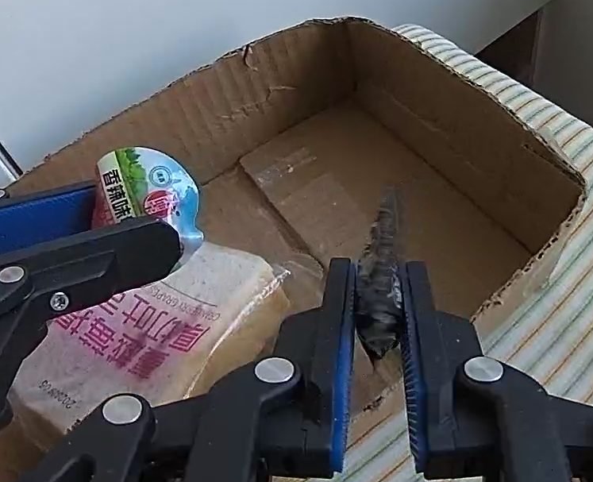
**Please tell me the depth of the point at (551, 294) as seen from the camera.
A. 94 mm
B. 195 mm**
B

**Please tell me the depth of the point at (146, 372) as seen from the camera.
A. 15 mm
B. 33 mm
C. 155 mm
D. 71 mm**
C

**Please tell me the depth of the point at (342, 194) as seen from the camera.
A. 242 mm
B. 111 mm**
A

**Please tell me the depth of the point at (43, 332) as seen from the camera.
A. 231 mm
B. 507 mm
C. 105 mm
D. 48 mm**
C

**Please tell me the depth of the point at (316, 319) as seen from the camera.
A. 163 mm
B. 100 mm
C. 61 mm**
B

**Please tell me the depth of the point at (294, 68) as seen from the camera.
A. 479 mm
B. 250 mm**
B

